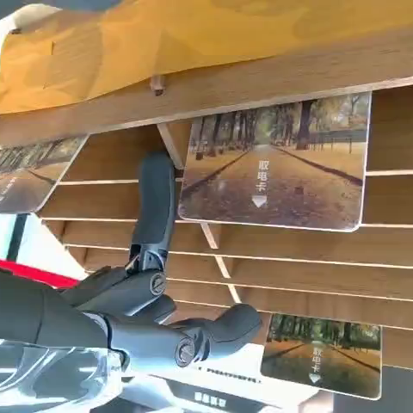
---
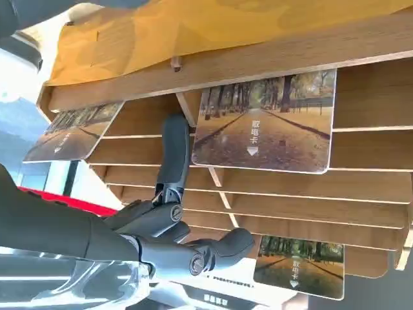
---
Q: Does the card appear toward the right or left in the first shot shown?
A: Right.
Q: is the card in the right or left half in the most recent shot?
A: Right.
